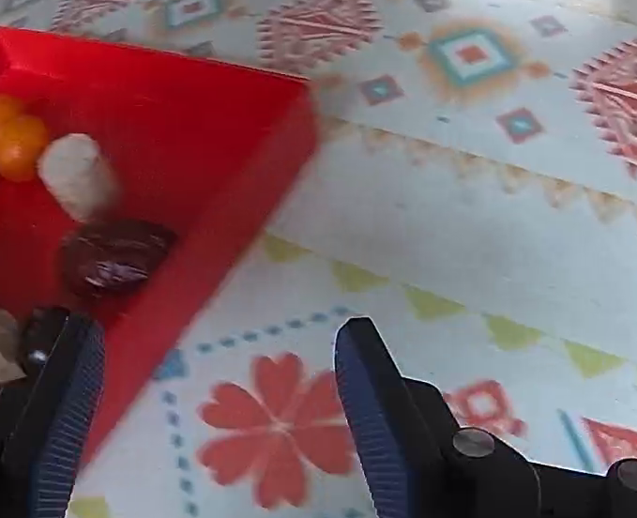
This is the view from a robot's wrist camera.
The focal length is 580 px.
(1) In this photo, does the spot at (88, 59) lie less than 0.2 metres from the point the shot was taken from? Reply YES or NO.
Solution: NO
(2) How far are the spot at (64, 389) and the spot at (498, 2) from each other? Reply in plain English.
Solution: A straight line from the spot at (64, 389) to the spot at (498, 2) would be 0.323 metres long.
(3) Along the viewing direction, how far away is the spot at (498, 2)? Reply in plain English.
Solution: The estimated depth of the spot at (498, 2) from the camera is 0.312 metres.
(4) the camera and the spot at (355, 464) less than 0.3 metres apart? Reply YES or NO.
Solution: YES
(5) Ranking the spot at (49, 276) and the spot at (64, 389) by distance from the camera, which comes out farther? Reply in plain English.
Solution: Between the spot at (49, 276) and the spot at (64, 389), the more distant from the lens is the spot at (49, 276).
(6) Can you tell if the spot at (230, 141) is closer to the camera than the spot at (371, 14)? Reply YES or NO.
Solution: YES
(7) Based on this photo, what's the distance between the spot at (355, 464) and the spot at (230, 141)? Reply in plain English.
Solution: The spot at (355, 464) and the spot at (230, 141) are 0.158 metres apart.
